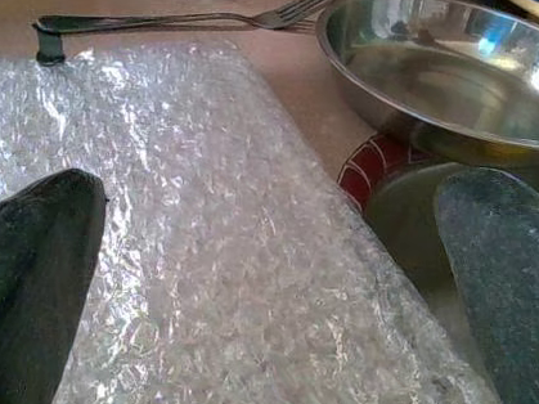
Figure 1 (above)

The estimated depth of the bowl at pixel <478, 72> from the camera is 31.2 centimetres.
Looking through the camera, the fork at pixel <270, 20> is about 33.7 centimetres away.
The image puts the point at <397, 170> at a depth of 26.0 centimetres.
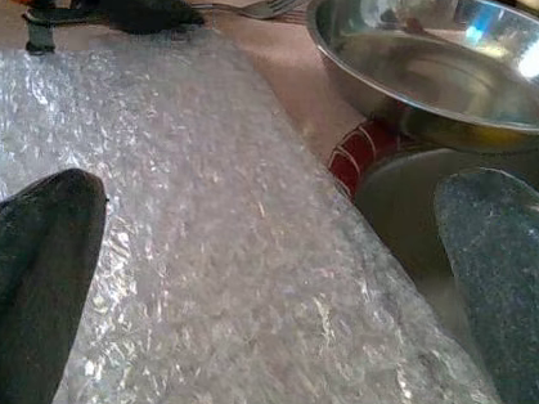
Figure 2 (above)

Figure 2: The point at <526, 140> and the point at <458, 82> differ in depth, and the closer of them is the point at <526, 140>.
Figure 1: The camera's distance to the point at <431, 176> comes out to 27.5 centimetres.
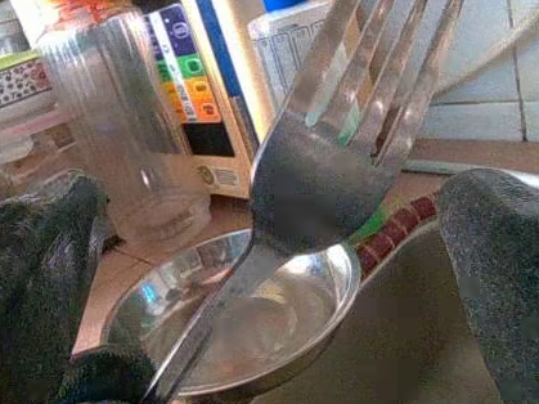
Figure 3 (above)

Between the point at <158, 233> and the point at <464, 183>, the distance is 38.0 centimetres.
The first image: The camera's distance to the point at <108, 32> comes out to 29.5 centimetres.
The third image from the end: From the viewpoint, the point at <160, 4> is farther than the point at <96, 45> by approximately 5.5 centimetres.
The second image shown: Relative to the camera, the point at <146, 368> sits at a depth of 13.5 centimetres.
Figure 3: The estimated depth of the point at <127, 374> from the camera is 10.5 centimetres.
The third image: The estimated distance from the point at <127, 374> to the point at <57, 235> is 4.4 centimetres.
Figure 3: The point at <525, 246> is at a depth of 7.6 centimetres.
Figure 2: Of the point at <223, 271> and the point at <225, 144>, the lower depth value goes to the point at <223, 271>.
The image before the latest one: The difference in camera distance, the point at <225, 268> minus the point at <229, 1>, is -18.1 centimetres.
